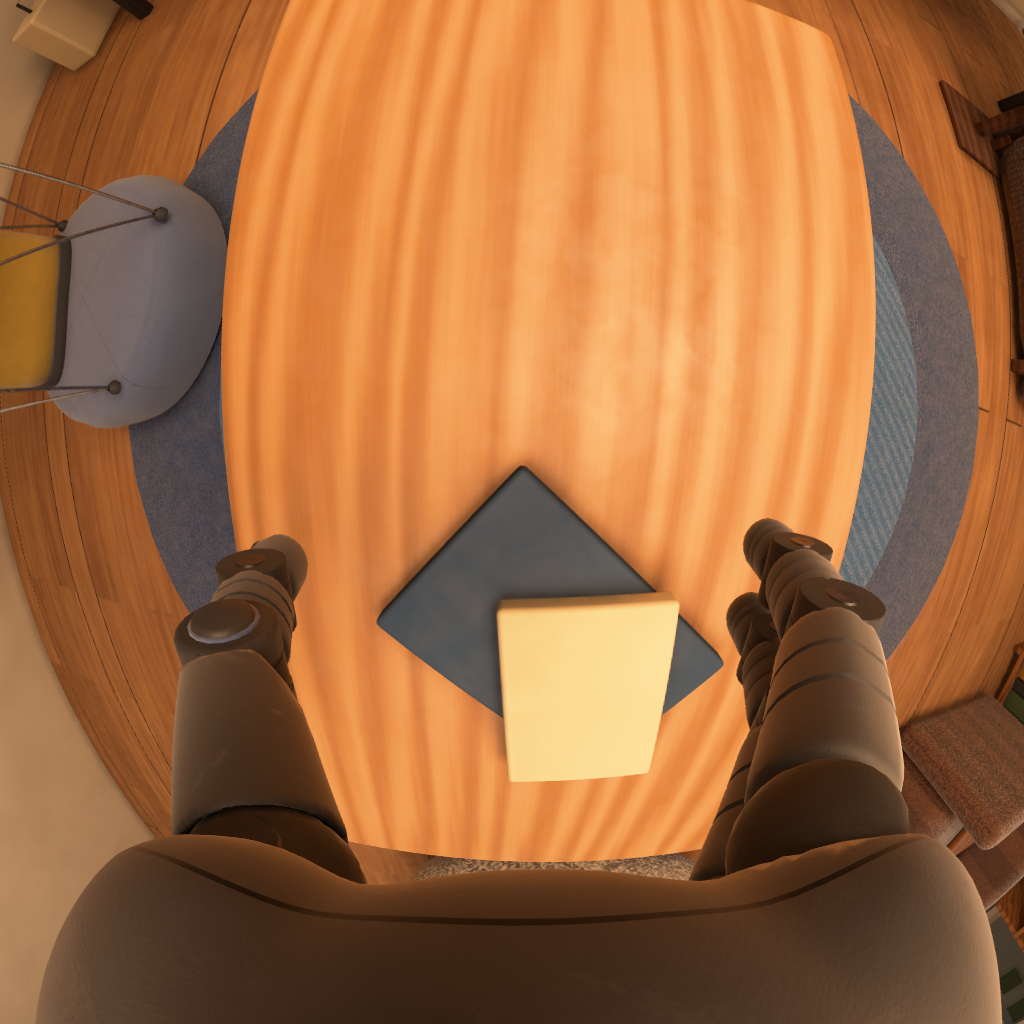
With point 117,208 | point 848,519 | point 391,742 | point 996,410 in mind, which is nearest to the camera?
point 848,519

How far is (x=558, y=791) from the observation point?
1.434ft

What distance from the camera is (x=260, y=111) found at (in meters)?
0.24

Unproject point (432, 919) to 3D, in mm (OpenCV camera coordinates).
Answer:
(-6, 29, 22)

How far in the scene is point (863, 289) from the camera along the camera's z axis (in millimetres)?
275

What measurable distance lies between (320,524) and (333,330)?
16.0 cm

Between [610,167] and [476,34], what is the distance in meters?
0.19

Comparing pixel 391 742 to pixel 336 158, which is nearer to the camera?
pixel 336 158

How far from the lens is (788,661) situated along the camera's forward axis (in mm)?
68

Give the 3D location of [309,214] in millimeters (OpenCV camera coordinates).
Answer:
(-164, -240, 275)

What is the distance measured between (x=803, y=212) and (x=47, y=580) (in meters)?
2.06

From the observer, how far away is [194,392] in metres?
0.75

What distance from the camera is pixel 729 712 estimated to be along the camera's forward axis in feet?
1.32

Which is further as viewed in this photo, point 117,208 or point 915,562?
point 915,562

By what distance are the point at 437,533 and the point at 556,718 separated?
0.18m

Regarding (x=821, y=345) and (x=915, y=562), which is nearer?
(x=821, y=345)

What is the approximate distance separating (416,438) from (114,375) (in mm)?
716

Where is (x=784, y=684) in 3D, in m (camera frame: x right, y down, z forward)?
(0.047, 0.029, 0.062)

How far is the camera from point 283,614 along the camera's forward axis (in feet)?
0.35

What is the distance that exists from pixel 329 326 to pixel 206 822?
0.34 m

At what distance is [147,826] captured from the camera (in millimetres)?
1367

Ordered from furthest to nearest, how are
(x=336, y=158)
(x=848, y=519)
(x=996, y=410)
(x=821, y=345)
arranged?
(x=996, y=410) → (x=848, y=519) → (x=821, y=345) → (x=336, y=158)

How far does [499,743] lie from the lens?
16.31 inches
